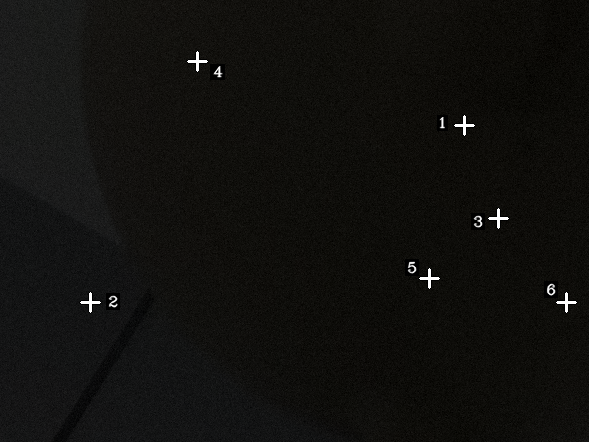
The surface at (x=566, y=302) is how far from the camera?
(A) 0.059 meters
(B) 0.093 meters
B
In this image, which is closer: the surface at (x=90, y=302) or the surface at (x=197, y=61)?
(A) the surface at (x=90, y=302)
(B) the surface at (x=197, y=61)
B
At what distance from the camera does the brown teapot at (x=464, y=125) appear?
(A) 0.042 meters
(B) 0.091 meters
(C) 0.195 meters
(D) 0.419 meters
B
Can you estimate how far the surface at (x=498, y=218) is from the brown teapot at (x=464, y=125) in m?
0.011 meters
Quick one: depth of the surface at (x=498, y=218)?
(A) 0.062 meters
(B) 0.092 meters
B
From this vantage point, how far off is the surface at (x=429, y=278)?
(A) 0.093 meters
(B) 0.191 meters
A
